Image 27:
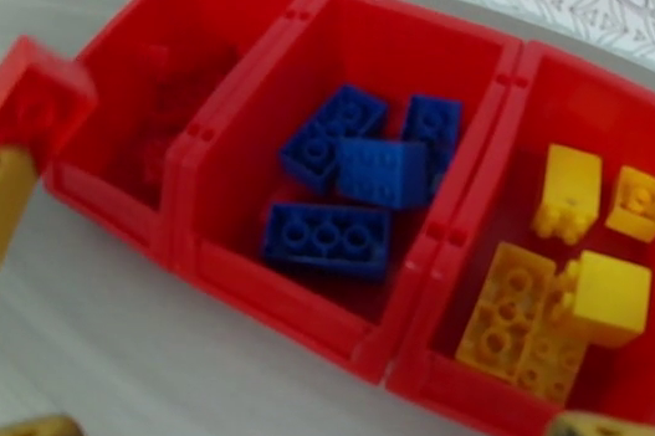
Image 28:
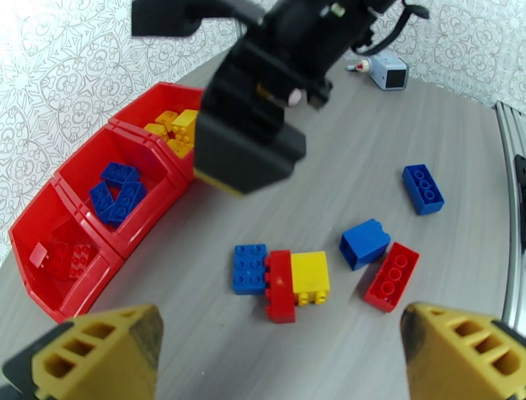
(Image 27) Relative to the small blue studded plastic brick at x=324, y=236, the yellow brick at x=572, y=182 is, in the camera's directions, 130mm to the right, 28mm up and 22mm back.
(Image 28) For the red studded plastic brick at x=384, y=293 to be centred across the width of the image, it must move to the left.
